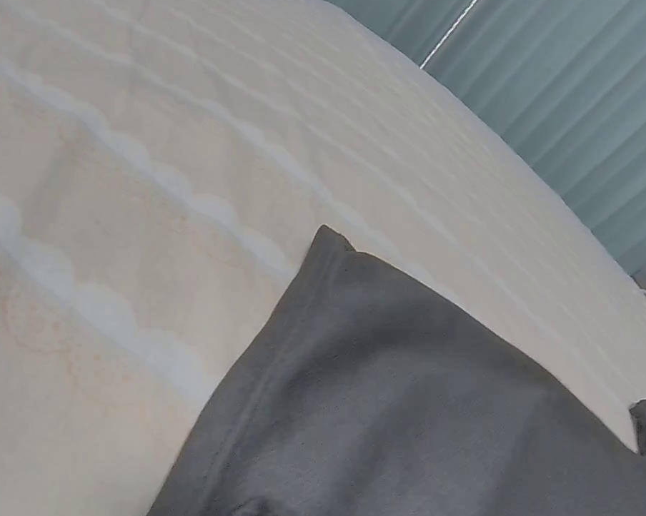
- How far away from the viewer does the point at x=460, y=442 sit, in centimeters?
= 15
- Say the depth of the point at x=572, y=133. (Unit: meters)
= 1.30
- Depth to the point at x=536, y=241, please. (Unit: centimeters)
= 50
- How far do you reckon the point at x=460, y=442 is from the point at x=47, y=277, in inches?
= 7
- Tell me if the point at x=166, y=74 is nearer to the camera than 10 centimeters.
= No
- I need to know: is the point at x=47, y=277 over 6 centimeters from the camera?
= Yes
